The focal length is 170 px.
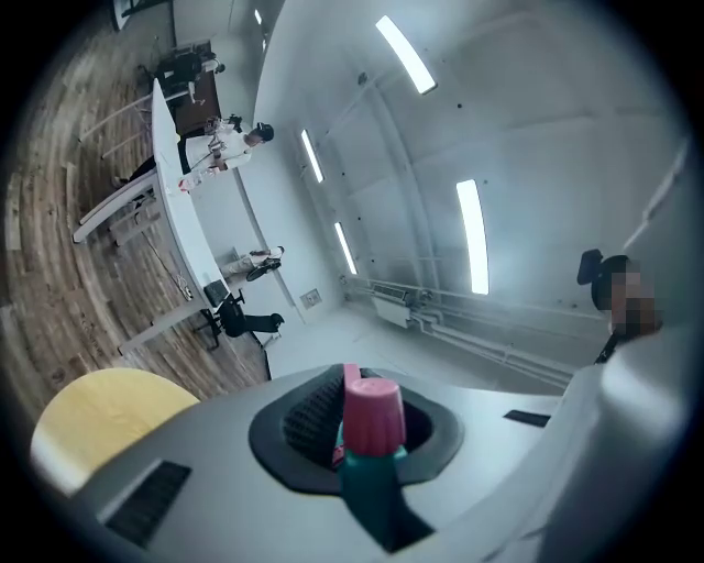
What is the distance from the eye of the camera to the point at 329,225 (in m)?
4.822

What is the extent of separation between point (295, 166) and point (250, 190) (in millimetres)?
1547

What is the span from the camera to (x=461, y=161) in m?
1.837

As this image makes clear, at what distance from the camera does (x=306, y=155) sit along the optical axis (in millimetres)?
4065

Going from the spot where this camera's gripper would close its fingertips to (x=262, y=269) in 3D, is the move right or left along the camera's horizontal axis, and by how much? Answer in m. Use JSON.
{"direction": "left", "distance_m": 2.060}

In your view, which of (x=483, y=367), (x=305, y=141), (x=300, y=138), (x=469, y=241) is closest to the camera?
(x=469, y=241)

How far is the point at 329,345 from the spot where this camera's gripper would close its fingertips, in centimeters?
423.9

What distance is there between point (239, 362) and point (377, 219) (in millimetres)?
3991

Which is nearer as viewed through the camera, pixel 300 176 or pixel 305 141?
pixel 305 141

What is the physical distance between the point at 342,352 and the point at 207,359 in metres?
2.688

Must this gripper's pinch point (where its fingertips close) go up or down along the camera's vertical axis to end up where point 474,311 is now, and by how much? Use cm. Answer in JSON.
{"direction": "down", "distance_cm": 51.9}

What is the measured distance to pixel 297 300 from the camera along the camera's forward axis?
4.974 m

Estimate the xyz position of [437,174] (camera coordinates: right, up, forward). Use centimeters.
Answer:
(134.5, 165.2, 220.0)

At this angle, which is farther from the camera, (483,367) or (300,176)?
(300,176)

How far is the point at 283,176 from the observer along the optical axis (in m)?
4.206

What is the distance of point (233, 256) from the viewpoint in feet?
12.541

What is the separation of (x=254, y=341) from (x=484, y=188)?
617.2 centimetres

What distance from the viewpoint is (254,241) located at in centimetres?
408.5

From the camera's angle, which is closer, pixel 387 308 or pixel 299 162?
pixel 387 308

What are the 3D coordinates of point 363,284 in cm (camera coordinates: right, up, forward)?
(34.9, -15.8, 491.4)

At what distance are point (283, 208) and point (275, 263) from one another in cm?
176.7

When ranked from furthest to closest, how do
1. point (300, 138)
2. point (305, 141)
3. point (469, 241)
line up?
1. point (300, 138)
2. point (305, 141)
3. point (469, 241)

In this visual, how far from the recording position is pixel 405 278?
370.2 centimetres

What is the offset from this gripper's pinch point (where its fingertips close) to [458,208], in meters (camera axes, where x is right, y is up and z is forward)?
(1.639, 1.149, 2.102)

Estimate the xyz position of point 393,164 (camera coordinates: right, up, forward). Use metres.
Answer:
(0.694, 1.922, 2.424)

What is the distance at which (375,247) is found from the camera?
4.037 metres

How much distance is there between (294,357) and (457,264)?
4.243m
